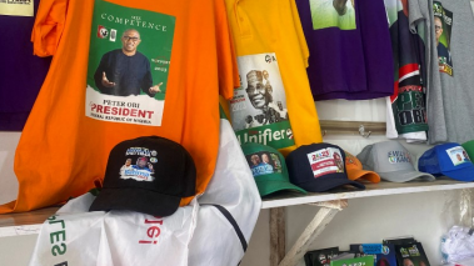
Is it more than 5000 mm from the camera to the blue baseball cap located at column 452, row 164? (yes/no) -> no
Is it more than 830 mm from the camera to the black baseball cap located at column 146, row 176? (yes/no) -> yes
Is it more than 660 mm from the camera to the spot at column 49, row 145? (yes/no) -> yes
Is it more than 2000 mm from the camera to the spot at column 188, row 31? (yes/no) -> no
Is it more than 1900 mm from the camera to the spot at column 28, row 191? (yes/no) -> no
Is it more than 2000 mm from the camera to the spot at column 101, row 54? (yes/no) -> no
